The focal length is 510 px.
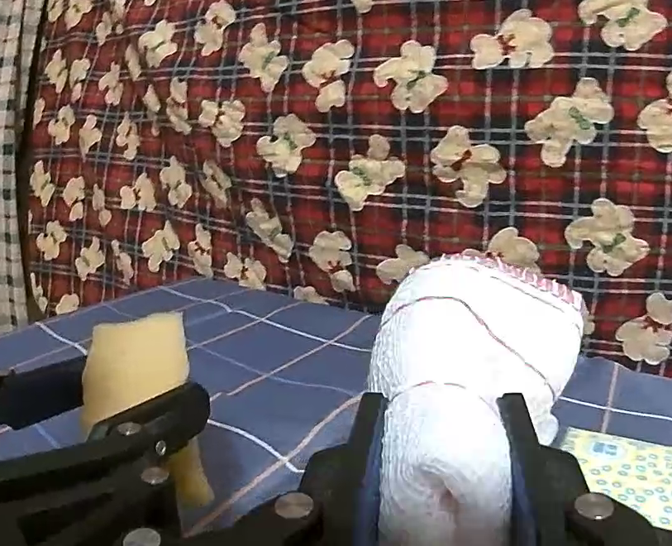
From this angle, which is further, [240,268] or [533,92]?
[240,268]

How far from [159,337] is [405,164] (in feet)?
1.164

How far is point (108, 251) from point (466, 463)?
33.08 inches

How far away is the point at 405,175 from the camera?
1.616 feet

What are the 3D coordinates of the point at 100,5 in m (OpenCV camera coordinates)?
(-0.454, -0.474, 0.764)

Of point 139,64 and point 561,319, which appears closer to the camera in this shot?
point 561,319

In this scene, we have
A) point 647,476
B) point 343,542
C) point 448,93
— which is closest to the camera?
point 343,542

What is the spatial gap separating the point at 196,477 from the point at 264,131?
1.513ft

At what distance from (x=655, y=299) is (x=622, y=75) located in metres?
0.208

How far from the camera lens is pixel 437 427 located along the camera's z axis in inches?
3.82

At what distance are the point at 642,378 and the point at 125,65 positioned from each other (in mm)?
837

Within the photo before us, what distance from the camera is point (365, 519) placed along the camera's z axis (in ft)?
0.269

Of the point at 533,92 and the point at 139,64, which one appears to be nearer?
the point at 533,92

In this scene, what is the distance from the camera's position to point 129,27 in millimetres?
652

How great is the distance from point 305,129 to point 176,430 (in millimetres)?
441

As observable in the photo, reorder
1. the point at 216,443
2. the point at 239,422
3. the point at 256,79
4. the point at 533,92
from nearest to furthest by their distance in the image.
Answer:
the point at 216,443 < the point at 239,422 < the point at 533,92 < the point at 256,79

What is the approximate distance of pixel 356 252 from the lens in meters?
0.548

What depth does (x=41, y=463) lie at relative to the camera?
100mm

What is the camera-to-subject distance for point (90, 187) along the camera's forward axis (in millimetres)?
810

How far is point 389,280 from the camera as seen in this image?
1.759ft

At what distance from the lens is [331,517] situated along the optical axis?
79mm

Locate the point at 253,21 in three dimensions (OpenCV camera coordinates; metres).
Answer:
(-0.110, -0.295, 0.548)

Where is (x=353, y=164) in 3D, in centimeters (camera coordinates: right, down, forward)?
(1.6, -11.2, 52.0)
